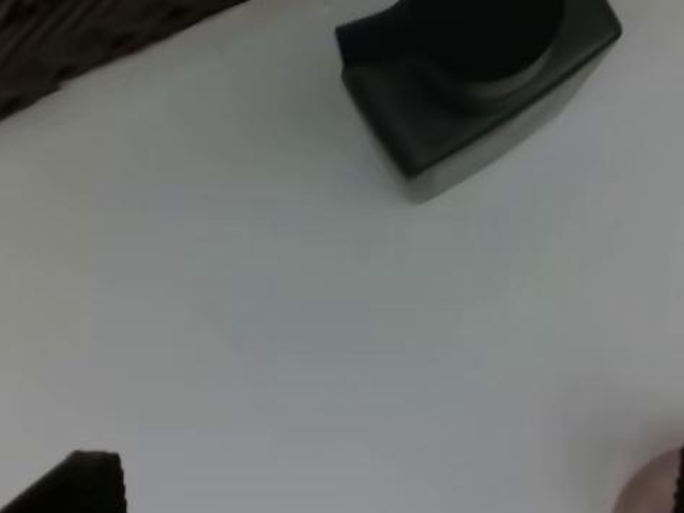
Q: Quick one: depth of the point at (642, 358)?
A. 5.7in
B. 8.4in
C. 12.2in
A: C
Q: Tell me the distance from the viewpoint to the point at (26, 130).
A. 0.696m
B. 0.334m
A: B
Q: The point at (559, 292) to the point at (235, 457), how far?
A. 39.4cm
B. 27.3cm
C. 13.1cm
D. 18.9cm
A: C
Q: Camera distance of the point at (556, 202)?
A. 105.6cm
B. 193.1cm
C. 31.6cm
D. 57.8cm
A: C
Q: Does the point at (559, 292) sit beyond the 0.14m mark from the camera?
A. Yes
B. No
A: A
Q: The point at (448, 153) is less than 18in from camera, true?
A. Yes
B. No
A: A
